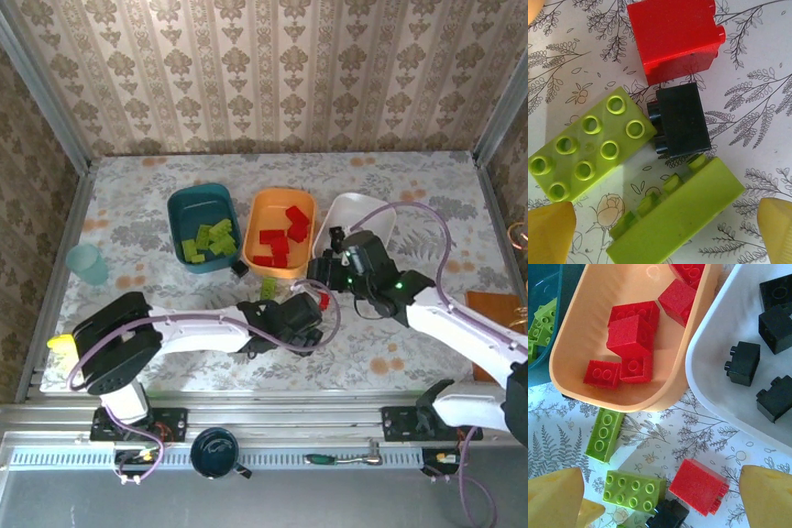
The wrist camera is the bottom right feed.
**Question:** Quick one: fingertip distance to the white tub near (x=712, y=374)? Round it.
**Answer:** Close to 14 centimeters.

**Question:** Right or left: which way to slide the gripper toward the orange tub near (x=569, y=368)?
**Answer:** Left for the orange tub near (x=569, y=368).

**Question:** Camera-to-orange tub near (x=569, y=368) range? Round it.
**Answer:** It's 26 centimeters away.

